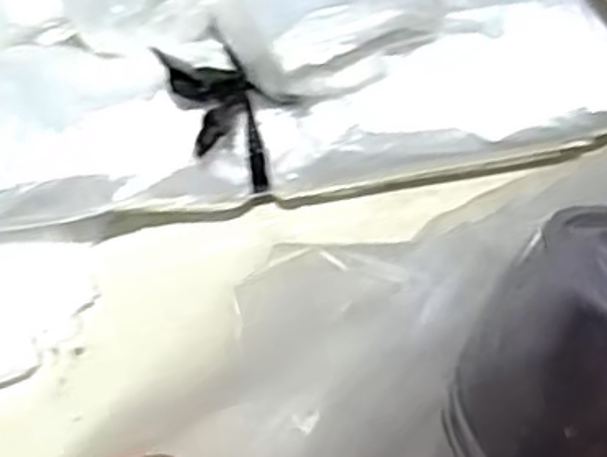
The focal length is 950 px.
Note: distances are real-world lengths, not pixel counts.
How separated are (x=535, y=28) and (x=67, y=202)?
23.8 centimetres

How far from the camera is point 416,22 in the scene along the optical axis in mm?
439

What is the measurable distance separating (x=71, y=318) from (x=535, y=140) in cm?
24.3

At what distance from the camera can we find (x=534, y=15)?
46.3 cm

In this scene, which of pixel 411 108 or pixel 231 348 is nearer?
pixel 231 348

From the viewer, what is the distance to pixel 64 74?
0.46 m

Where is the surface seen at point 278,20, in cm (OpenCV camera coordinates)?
(-1.1, -9.3, 43.2)

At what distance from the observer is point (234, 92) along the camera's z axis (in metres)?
0.46

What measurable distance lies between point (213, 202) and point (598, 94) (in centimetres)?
19.2

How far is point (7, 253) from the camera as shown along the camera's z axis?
0.46m

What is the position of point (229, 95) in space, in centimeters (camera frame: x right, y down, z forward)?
(-3.5, -6.3, 46.1)

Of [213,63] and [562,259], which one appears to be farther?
[213,63]

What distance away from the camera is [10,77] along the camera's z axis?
455 millimetres

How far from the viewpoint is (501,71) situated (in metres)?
0.46

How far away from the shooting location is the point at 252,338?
9.71 inches

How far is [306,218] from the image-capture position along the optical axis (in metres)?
0.48

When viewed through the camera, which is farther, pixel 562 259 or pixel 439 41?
pixel 439 41

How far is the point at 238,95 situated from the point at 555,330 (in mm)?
276

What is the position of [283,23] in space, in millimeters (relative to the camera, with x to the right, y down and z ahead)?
(-9, -91, 430)

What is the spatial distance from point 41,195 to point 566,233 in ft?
0.91

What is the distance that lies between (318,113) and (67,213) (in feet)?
0.42
